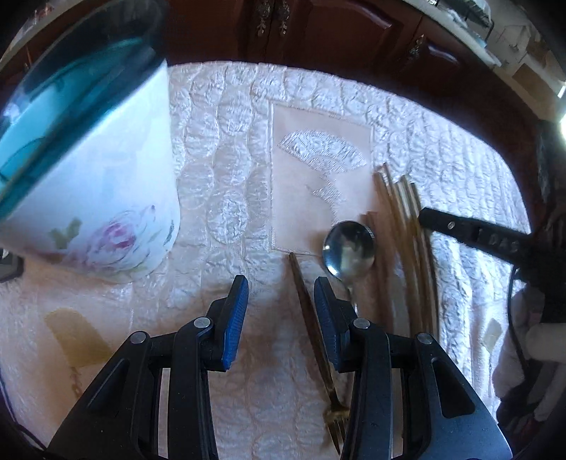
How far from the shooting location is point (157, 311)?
11.3 centimetres

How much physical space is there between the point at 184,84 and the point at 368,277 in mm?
225

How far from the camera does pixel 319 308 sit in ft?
0.343

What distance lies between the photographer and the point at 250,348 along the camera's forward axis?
11.3cm

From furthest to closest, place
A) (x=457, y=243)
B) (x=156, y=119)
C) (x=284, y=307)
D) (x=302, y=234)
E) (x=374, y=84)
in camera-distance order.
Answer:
(x=374, y=84) > (x=457, y=243) > (x=302, y=234) > (x=284, y=307) > (x=156, y=119)

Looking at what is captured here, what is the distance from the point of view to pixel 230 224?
14.5cm

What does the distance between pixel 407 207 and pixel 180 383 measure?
206 millimetres

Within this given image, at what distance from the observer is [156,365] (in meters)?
0.063

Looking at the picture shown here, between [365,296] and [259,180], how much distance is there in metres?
0.114

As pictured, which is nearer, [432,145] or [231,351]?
[231,351]

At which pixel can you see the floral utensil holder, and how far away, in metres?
(96, 198), 0.049 metres

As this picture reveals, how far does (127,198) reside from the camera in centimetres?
6.4

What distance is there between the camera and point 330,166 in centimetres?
17.7

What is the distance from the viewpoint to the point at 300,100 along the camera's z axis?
17.0 centimetres

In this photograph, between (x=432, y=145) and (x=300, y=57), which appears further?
(x=300, y=57)

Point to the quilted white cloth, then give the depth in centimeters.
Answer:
[226, 198], 15.2 centimeters

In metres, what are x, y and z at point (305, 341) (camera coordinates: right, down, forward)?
(0.016, 0.067, 0.120)

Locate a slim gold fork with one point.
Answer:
(313, 318)

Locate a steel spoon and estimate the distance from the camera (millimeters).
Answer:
(348,248), 139 millimeters

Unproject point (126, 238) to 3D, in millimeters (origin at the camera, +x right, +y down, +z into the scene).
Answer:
(-65, 3, 77)

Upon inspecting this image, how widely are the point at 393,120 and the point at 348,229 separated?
0.142 metres
